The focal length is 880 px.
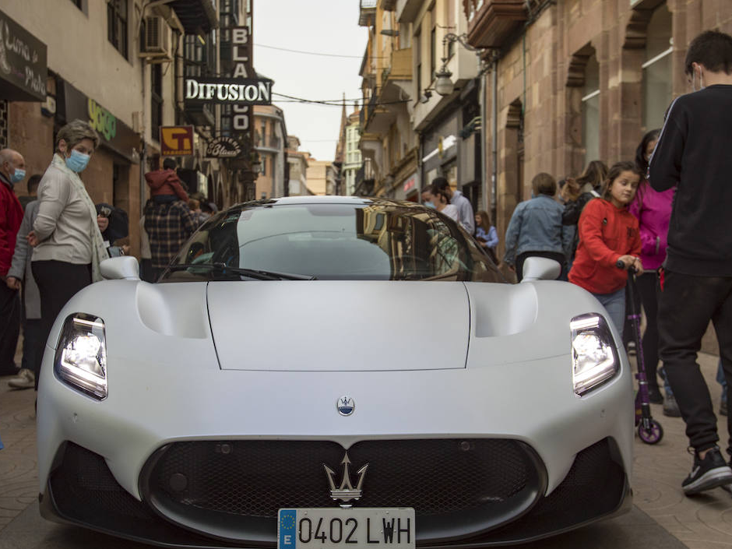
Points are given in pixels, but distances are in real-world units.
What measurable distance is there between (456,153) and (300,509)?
68.9 ft

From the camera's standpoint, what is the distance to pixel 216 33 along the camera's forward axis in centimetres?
3731

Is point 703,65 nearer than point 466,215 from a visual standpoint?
Yes

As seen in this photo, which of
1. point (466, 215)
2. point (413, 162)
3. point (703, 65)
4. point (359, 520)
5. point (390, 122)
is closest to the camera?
point (359, 520)

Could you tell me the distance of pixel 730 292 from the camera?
377cm

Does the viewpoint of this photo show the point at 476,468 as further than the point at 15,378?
No

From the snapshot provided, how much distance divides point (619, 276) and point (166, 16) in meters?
18.8

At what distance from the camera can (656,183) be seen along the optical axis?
389 centimetres

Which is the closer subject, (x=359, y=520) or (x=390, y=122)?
(x=359, y=520)

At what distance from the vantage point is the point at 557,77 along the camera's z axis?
1418 cm

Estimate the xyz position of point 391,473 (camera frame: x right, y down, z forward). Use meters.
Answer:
(0.07, 0.56, 2.51)

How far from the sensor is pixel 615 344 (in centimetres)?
301

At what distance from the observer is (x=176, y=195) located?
8.94 m

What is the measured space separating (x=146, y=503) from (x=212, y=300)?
0.83 meters

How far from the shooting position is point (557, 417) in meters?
2.61

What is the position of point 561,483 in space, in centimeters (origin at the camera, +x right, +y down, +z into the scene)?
(58, 62, 261)

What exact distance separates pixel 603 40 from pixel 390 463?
1066 cm

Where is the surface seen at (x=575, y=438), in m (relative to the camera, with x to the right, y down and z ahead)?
(0.62, 0.49, 2.64)

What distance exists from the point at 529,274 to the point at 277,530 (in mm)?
1660

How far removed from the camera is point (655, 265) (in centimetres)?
600

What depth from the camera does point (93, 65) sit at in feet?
48.6

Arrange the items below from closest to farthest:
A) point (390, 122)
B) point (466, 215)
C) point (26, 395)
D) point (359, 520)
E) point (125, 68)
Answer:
point (359, 520) → point (26, 395) → point (466, 215) → point (125, 68) → point (390, 122)

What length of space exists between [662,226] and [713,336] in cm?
299
